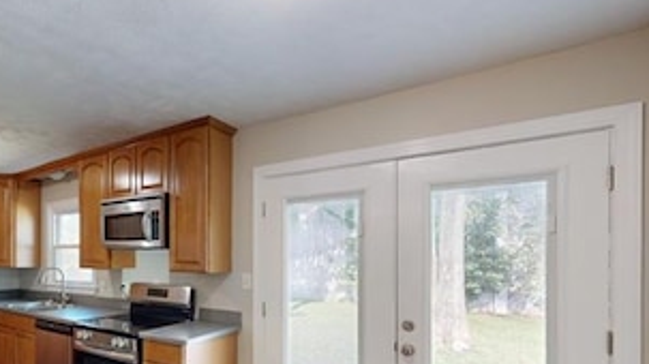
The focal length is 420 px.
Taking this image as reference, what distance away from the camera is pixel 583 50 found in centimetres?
234

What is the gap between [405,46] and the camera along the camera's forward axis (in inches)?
85.0

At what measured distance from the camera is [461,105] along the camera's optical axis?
2.51 metres

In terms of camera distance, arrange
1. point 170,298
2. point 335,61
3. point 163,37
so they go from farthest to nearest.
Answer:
point 170,298 → point 335,61 → point 163,37

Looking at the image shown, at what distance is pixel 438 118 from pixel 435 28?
60cm

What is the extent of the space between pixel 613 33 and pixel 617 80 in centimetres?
20

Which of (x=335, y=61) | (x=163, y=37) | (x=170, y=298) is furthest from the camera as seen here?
(x=170, y=298)

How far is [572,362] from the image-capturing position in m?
2.11

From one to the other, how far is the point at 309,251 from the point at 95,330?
66.2 inches

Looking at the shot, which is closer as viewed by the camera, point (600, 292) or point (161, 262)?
point (600, 292)

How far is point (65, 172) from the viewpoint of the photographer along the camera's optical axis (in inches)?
155

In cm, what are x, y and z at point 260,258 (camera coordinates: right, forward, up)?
(-48, 287, -54)

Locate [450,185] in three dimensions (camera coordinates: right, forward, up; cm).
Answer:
(59, 245, -6)

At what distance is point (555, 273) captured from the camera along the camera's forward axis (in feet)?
7.24

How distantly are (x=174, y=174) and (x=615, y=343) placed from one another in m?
2.60

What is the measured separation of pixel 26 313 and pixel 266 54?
125 inches

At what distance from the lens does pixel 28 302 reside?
389 centimetres

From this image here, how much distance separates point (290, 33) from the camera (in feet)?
6.33

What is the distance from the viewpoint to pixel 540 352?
2.18m

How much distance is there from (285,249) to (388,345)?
87cm

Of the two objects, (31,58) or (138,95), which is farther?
(138,95)

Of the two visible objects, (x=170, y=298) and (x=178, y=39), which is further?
(x=170, y=298)

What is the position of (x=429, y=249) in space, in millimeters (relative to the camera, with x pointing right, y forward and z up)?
(503, 2432, -392)
